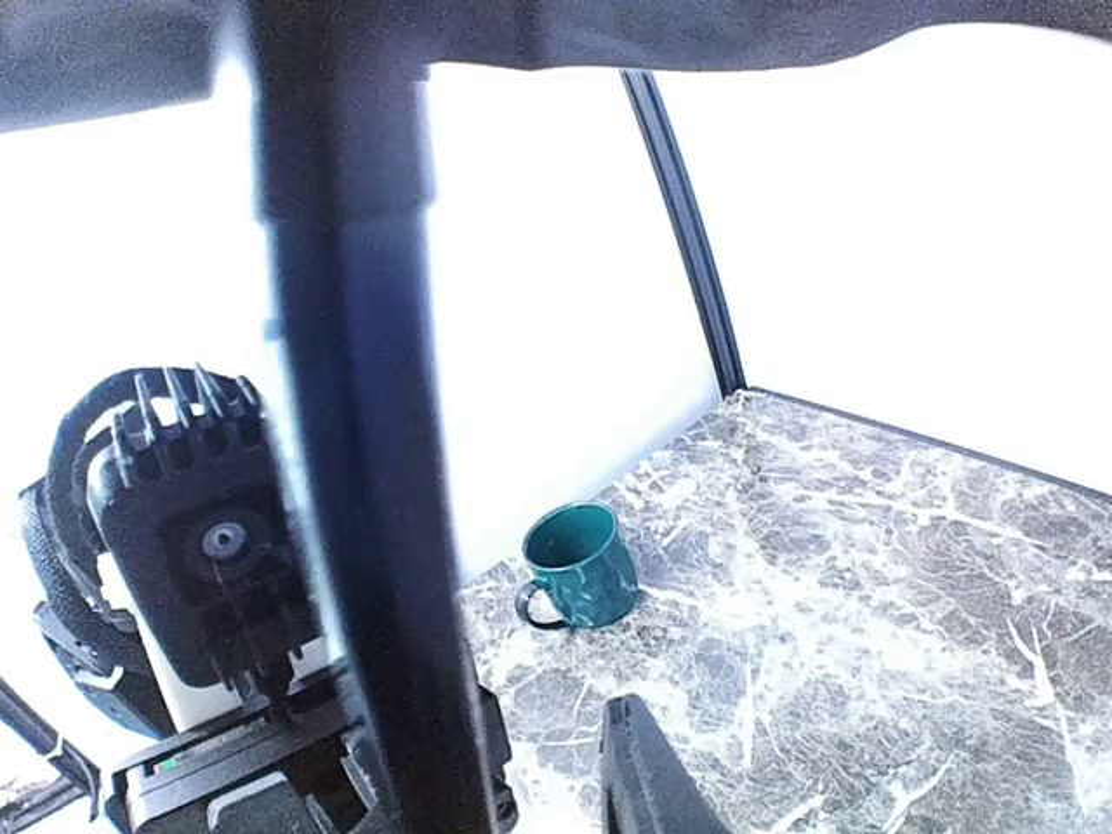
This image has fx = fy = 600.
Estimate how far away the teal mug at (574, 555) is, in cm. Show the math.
True size ≈ 11.2 cm
Edge pixels: (572, 505), (578, 626)
Size in the image = sqrt((578 - 572)^2 + (626 - 505)^2) = 121 px
Depth = focal length * true size / size in the image = 600 * 11.2 / 121 = 55.5 cm
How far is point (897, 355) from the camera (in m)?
0.551
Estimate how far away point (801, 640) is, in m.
0.418
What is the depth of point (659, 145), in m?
0.673
